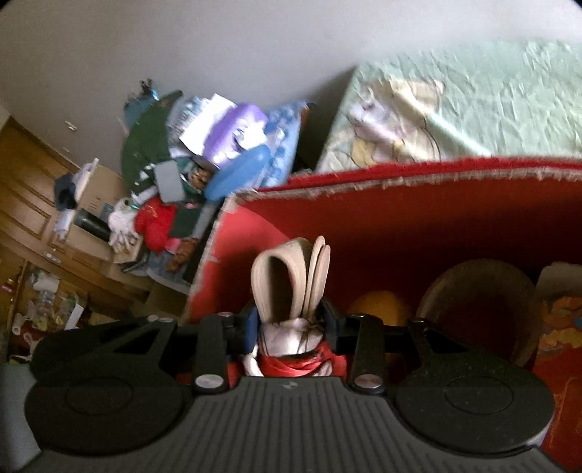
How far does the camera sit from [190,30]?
1.505ft

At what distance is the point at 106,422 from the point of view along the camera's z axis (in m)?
0.03

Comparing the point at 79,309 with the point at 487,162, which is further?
the point at 79,309

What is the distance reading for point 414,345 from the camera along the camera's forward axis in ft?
0.22

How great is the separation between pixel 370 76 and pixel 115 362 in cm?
49.1

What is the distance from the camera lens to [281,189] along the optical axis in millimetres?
165

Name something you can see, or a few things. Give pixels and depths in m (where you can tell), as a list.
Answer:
- beige sandal (291, 269)
- red box (418, 204): 0.127 m

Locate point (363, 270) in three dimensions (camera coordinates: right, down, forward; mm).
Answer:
(67, 32, 243)

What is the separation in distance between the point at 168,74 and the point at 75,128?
960 millimetres

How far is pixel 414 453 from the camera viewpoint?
0.03m

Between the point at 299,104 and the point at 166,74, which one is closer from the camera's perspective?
the point at 299,104

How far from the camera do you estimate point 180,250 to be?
1.595 feet

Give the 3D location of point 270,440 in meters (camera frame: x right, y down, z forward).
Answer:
(-0.004, 0.037, 0.039)

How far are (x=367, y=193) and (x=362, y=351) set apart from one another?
87 millimetres

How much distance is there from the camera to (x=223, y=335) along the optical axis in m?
0.08

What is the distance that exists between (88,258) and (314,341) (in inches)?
95.92

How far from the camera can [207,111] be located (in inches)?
20.19

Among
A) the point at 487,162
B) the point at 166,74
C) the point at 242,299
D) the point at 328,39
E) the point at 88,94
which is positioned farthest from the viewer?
the point at 88,94
